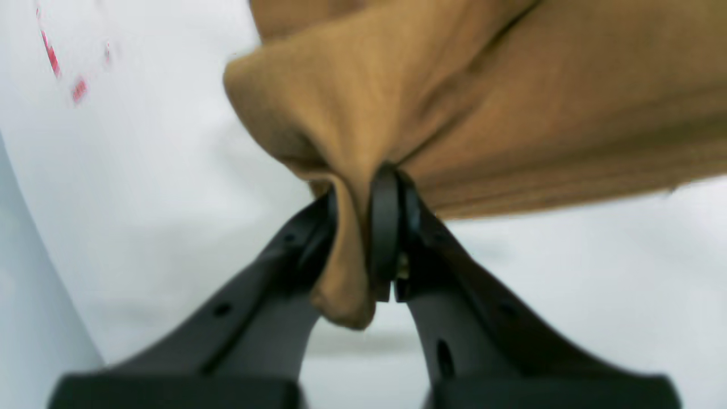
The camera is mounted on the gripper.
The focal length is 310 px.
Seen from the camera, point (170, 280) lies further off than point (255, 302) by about 16.8cm.
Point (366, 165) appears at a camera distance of 10.3cm.
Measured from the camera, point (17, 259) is 32.6cm away.
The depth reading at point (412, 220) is 9.3cm.
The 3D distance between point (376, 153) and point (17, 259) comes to 44.9cm.
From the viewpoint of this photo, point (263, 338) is 6.5cm away.
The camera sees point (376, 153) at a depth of 10.6cm.
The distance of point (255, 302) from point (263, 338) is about 0.8cm.
